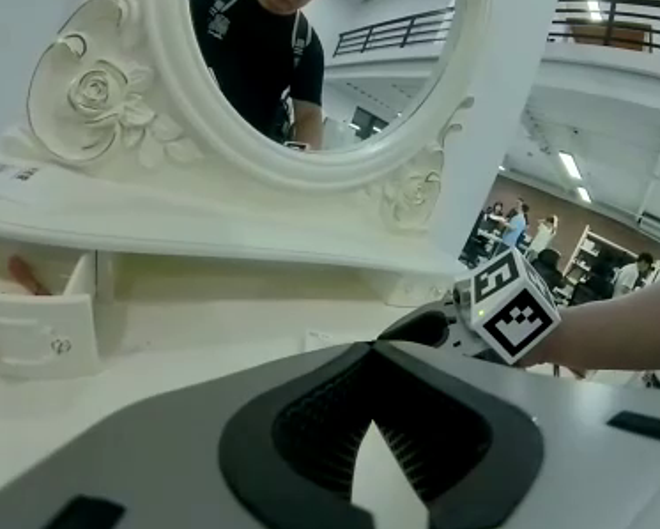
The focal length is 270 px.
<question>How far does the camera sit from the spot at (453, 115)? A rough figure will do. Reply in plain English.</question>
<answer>Somewhere near 43 cm.</answer>
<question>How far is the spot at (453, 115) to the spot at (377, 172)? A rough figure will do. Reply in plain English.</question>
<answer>It comes to 20 cm.</answer>
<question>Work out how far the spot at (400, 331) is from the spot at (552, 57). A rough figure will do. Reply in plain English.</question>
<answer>About 303 cm apart.</answer>
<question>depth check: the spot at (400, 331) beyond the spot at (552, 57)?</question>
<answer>No.</answer>
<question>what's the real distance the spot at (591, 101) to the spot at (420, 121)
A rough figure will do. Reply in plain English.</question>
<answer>277 cm</answer>
